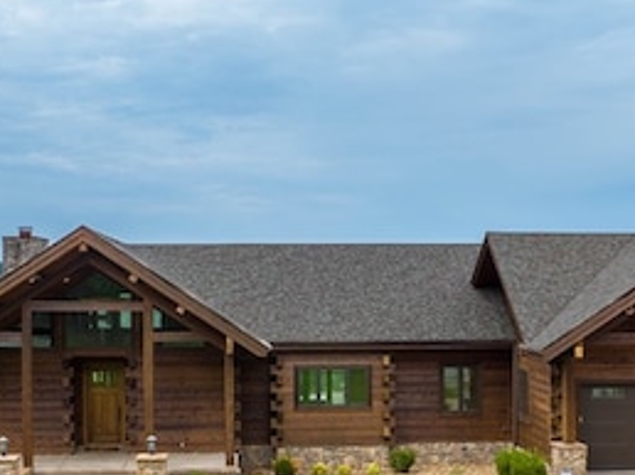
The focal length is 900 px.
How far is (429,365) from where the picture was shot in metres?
23.4

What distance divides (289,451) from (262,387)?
178 centimetres

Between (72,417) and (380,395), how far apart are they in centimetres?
776

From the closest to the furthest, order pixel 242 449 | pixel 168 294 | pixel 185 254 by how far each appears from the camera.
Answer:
pixel 168 294 → pixel 242 449 → pixel 185 254

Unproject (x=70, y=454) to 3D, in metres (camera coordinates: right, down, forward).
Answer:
(-6.10, 5.37, 21.96)

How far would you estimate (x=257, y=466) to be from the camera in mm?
22696

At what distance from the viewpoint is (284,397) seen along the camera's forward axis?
22.9m

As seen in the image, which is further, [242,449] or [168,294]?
[242,449]

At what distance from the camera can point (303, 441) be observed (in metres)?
22.7

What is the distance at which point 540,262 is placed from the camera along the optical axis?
24.6 metres

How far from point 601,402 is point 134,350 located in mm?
11245

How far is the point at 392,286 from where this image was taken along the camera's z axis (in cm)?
2518

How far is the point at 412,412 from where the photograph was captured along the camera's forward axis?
23.3 metres

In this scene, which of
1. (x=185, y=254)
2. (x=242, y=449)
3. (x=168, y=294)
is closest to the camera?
(x=168, y=294)

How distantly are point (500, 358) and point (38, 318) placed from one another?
11.8m

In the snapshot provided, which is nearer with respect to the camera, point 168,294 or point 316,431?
point 168,294

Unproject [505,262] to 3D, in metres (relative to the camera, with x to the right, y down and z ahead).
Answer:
(5.06, 0.71, 24.31)

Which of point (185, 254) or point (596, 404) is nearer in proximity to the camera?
point (596, 404)

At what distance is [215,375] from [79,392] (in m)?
3.46

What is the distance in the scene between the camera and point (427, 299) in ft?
80.7

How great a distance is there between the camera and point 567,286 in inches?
926

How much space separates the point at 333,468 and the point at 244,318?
4484mm

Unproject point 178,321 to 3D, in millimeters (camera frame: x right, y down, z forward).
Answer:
(-3318, 2032, 21456)
